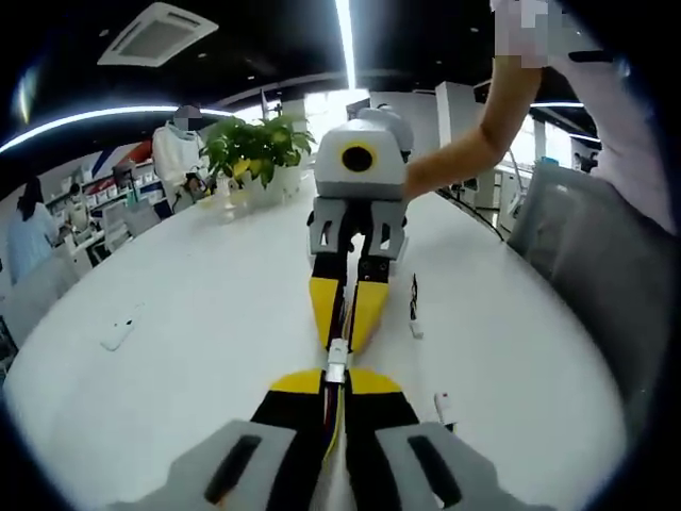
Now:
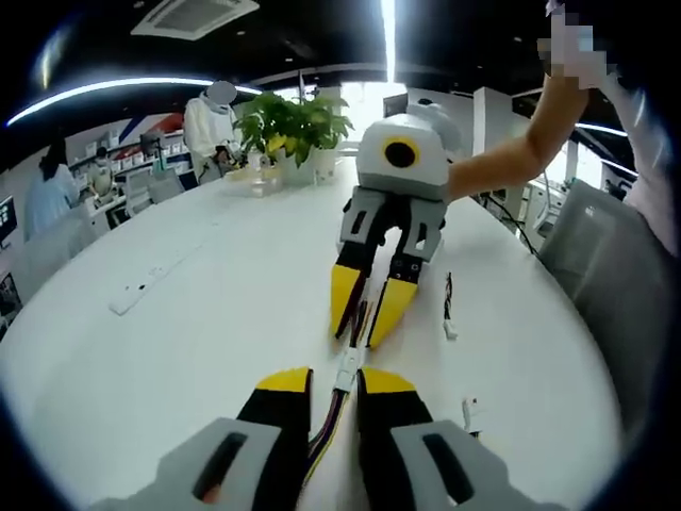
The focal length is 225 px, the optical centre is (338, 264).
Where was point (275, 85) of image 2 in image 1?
[239, 104]
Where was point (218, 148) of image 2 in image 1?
[188, 175]
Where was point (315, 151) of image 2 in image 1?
[280, 170]
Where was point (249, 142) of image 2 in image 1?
[216, 167]
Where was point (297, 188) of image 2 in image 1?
[266, 209]
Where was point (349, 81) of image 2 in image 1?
[312, 92]
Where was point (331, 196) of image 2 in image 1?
[299, 212]
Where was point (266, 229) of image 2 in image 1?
[239, 253]
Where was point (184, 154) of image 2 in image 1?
[156, 183]
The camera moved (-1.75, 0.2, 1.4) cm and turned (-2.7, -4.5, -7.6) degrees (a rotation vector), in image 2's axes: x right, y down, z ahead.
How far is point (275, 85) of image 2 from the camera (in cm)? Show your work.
In image 1: (239, 104)
Lens distortion: too large to triangulate
Depth by eye ≈ 444.7 cm
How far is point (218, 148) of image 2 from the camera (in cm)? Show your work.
In image 1: (188, 175)
Lens distortion: too large to triangulate
Depth by eye ≈ 105.6 cm
